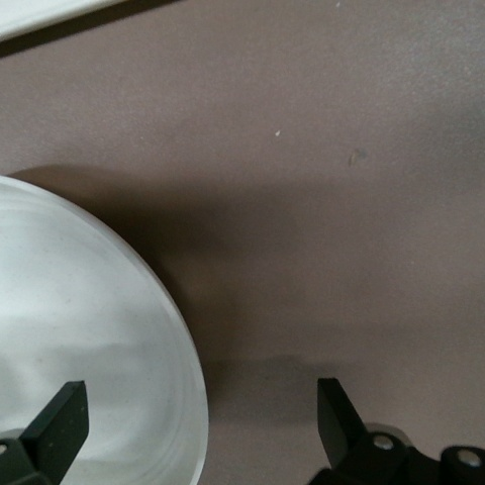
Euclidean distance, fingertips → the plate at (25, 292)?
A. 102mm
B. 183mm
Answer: A
